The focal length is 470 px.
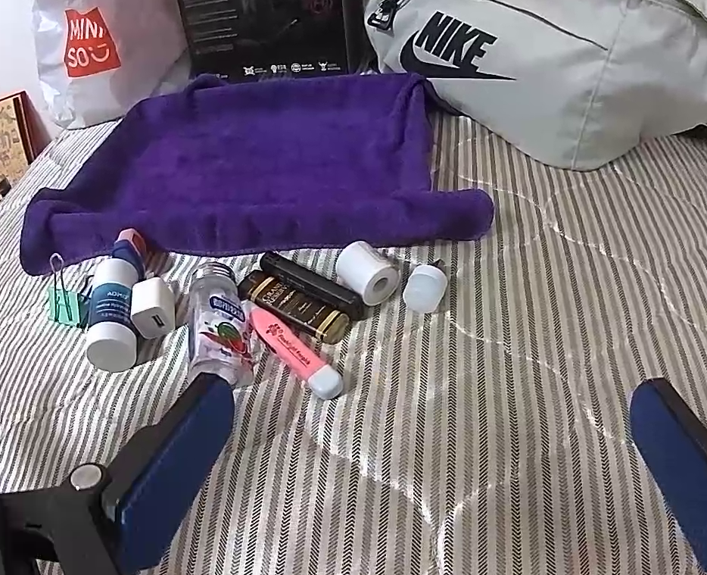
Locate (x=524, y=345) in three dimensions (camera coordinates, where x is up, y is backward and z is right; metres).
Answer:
(-0.035, -0.259, 0.099)

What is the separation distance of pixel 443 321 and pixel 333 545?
147mm

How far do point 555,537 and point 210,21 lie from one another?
59.5 cm

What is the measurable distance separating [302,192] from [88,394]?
0.227m

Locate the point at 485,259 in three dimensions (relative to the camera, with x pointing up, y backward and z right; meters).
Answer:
(0.019, -0.306, 0.089)

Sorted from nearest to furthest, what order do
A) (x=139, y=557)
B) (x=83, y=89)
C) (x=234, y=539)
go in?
1. (x=139, y=557)
2. (x=234, y=539)
3. (x=83, y=89)

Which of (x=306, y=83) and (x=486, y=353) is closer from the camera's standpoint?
(x=486, y=353)

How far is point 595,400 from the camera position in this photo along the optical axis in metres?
0.227

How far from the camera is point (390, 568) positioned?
191 mm

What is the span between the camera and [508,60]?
32.8 centimetres

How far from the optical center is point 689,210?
30.8 cm

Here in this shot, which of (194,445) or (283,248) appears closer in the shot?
(194,445)

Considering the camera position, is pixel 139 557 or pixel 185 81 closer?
pixel 139 557

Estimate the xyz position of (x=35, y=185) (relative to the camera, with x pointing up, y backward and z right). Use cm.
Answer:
(11.1, -47.3, -40.2)

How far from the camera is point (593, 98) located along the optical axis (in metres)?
0.292

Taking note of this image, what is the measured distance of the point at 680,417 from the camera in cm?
7.9

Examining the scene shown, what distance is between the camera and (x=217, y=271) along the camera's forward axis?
296 millimetres

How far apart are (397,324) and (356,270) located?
41mm

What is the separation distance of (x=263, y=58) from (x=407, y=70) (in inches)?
7.69

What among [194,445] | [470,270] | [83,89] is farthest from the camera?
[83,89]

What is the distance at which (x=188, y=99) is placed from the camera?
466 mm

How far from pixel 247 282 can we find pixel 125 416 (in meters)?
0.122

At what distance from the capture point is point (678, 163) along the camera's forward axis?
349 mm
